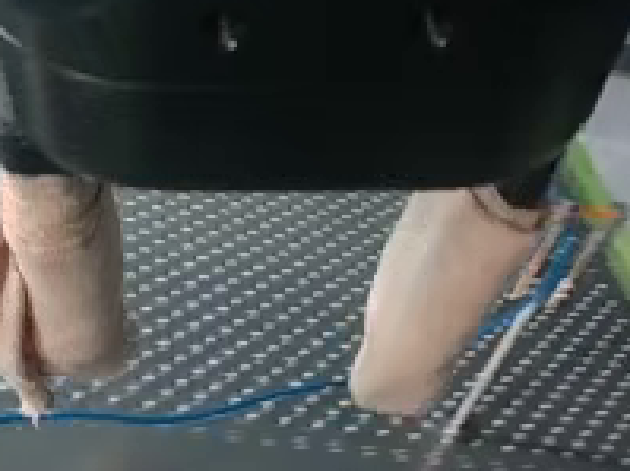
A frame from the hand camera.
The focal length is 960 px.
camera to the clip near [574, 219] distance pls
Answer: 19.6 in
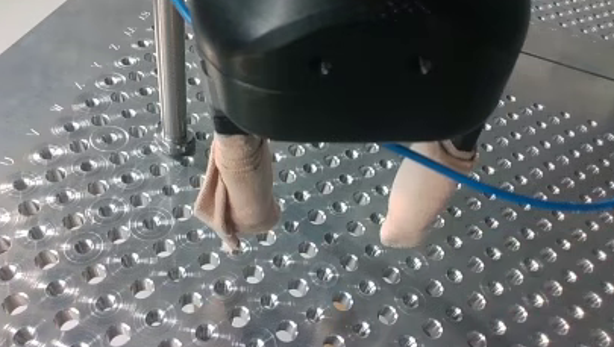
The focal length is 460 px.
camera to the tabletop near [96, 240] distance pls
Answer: 7.7 in
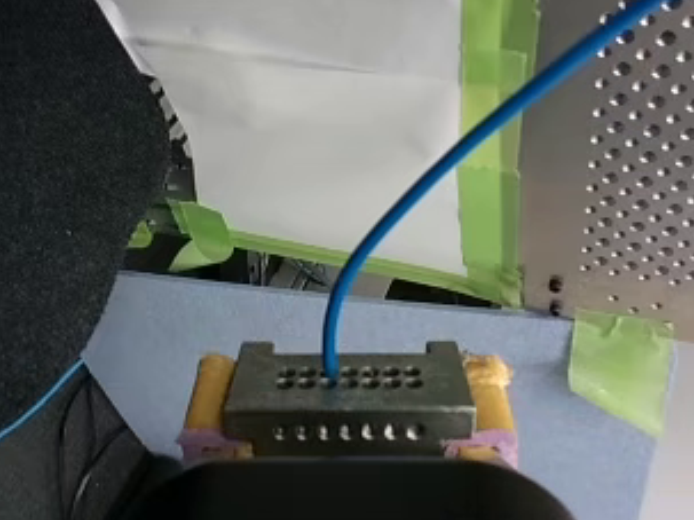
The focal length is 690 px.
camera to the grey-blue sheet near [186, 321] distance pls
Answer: 27.9 in
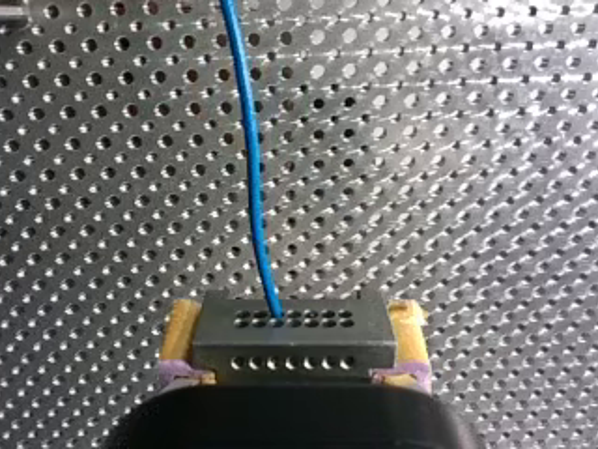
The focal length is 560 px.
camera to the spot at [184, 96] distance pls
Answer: 14.1 in
